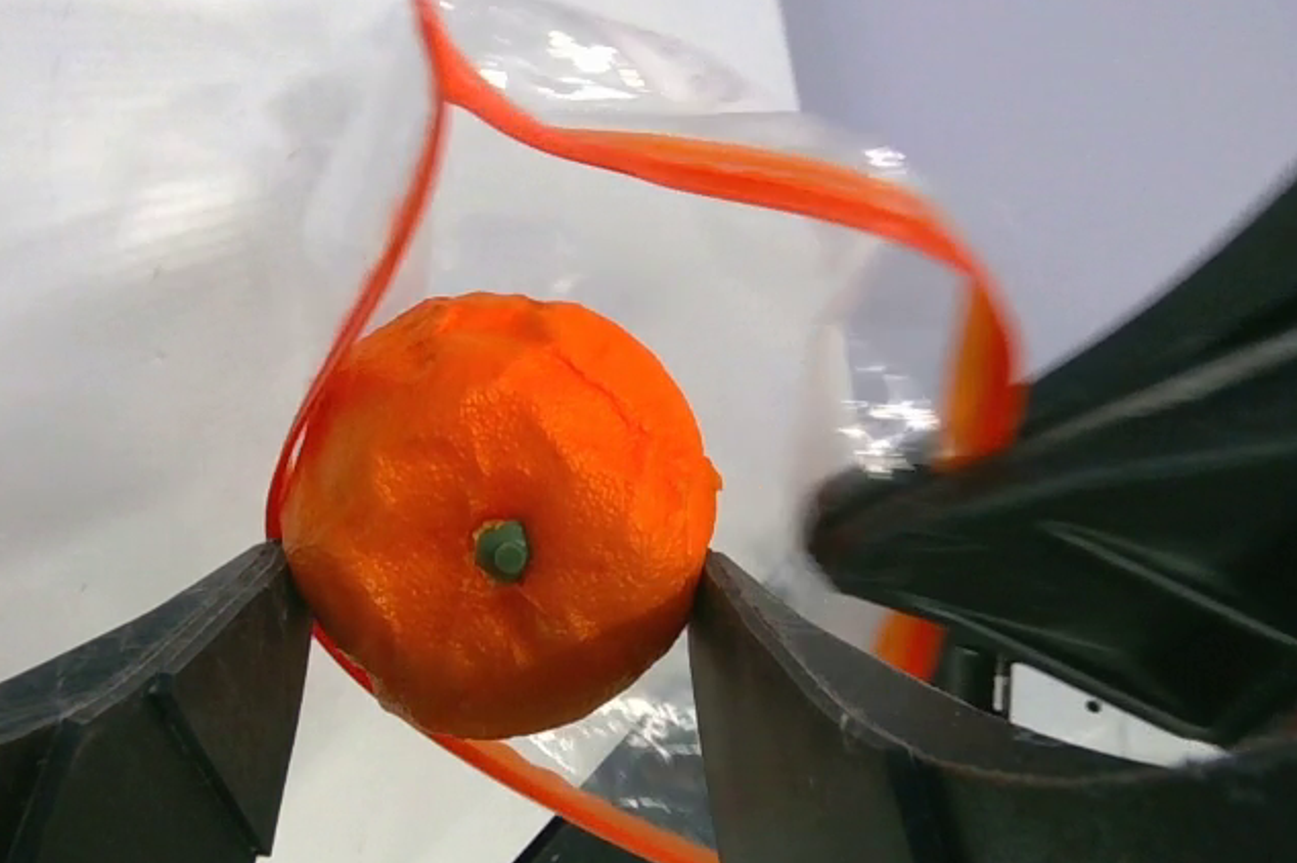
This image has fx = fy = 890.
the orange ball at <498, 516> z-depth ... 122 mm.
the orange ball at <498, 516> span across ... 62 mm.
